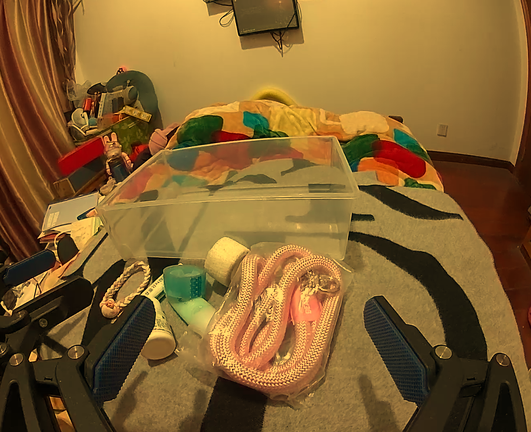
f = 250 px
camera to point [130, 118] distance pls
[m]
Around 1.52 meters.
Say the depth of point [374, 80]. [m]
It's about 1.42 meters away.
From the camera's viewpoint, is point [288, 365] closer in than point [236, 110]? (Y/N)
Y
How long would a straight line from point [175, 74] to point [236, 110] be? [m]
The distance is about 1.17 meters.
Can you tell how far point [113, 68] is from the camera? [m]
About 1.53 meters from the camera.
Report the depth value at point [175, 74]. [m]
I'd estimate 1.58 meters.
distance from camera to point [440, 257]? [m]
Estimated at 0.20 meters.
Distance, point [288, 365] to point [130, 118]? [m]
1.89 meters or so.
